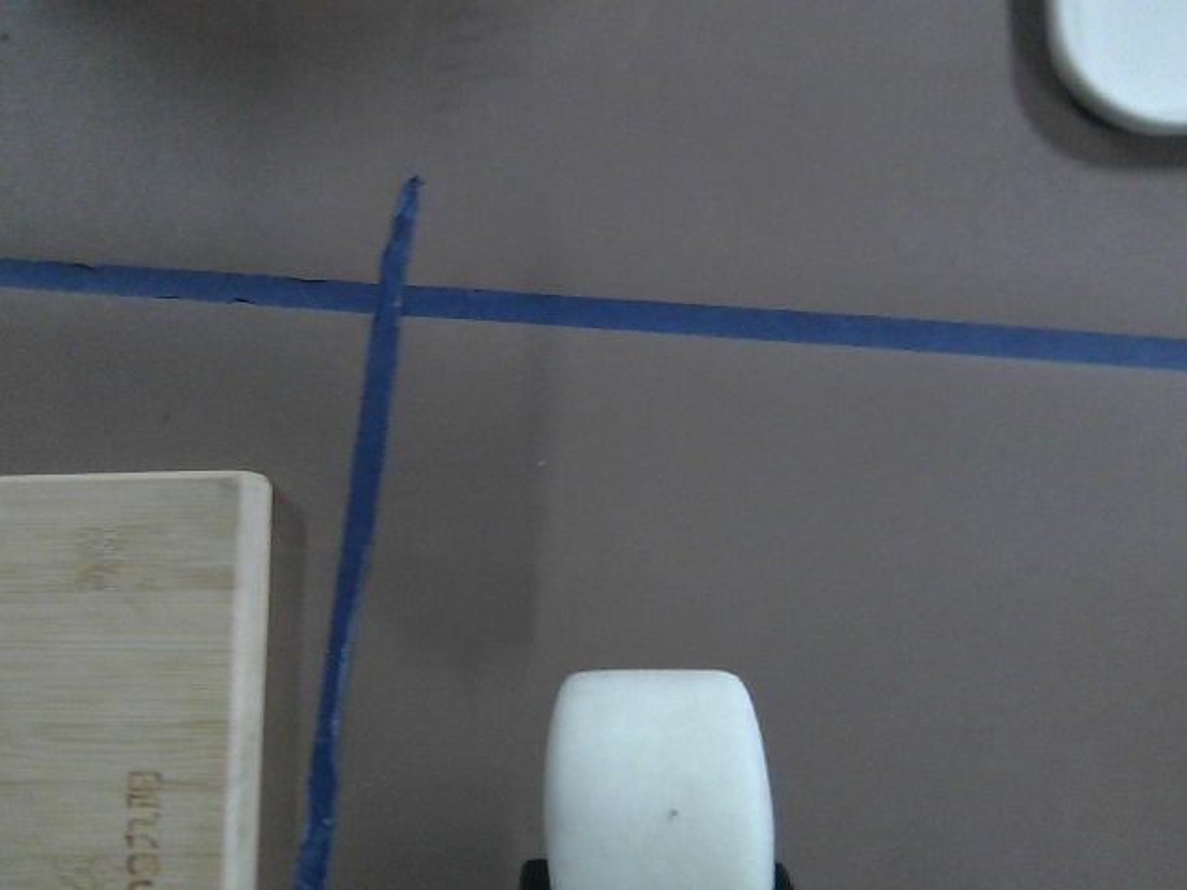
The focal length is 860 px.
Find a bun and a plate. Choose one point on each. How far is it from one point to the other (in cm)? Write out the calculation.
Bun: pixel (659, 781), depth: about 14.0 cm
Plate: pixel (1130, 56), depth: about 27.2 cm
Difference across the image: about 24.0 cm
Depth difference = 27.2 - 14.0 = 13.2 cm
Total distance = sqrt(difference across the image^2 + depth difference^2) = sqrt(24.0^2 + 13.2^2) = 27.4 cm
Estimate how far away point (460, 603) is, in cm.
26.4
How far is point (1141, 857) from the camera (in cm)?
25.1
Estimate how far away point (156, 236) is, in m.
0.28
